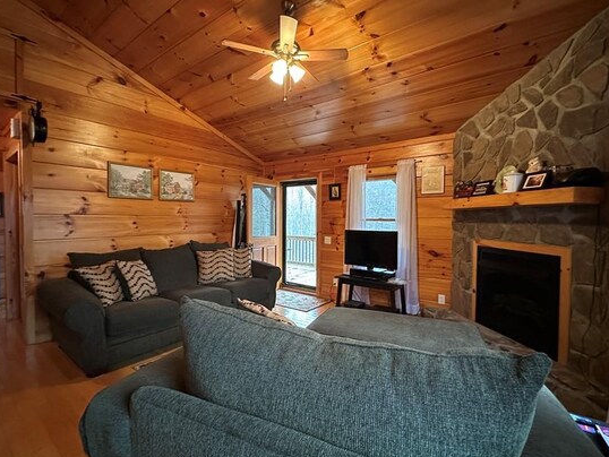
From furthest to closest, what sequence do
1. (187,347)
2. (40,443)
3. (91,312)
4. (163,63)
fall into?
(163,63) → (91,312) → (40,443) → (187,347)

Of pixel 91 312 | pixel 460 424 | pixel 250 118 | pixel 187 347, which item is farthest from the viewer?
pixel 250 118

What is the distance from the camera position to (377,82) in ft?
9.77

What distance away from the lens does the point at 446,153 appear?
3.54 metres

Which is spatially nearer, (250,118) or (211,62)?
(211,62)

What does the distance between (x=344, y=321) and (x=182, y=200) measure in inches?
126

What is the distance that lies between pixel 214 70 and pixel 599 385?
4.22m

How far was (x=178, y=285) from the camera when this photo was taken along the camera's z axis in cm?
338

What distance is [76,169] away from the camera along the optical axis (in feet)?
10.3

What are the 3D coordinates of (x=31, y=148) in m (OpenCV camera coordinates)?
(-2.72, -0.80, 2.86)

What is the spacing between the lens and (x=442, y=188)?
3.60 m

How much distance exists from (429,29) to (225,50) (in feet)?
6.13

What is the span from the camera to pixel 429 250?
3.75 meters

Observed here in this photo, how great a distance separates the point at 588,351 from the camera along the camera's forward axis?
1974 mm

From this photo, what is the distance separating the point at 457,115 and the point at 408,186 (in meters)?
0.97

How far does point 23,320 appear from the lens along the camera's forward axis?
308 cm

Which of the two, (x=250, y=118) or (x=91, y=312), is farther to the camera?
(x=250, y=118)

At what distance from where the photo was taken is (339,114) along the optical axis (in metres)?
3.63

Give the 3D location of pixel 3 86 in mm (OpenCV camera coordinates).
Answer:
(-2809, -1328, 2679)

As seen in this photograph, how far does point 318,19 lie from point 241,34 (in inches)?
29.2

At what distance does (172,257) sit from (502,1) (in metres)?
3.83

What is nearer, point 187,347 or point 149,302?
point 187,347

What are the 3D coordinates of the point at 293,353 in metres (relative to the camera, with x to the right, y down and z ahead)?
(-0.03, 0.31, 0.71)
